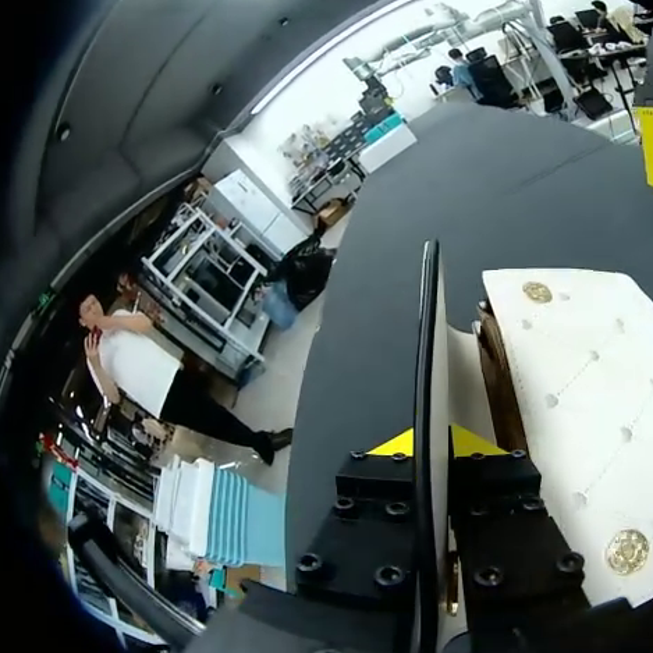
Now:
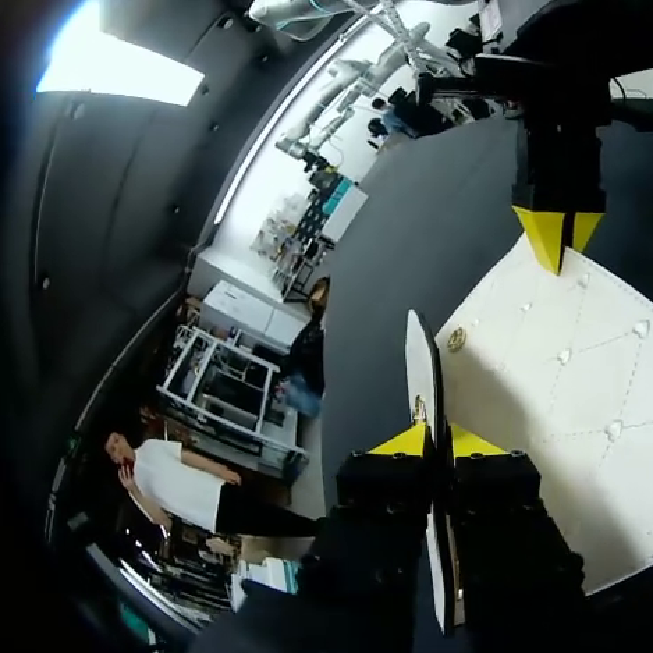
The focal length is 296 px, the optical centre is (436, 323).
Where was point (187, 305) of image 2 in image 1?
[197, 185]
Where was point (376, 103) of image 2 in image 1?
[453, 53]
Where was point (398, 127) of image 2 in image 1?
[466, 83]
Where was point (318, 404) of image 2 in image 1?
[293, 319]
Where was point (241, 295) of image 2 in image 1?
[253, 190]
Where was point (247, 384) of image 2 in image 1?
[230, 279]
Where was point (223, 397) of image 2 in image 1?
[203, 284]
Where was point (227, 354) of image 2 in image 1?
[220, 243]
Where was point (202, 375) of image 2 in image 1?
[190, 257]
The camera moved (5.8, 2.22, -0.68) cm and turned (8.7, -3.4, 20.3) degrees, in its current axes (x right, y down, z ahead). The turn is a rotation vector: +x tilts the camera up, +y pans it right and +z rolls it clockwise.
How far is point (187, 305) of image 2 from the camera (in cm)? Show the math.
Same point in image 1: (197, 185)
Lens distortion: too large to triangulate
Estimated depth ≈ 370.7 cm
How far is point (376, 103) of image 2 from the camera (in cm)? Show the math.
Same point in image 1: (453, 53)
Lens distortion: too large to triangulate
Estimated depth ≈ 373.6 cm
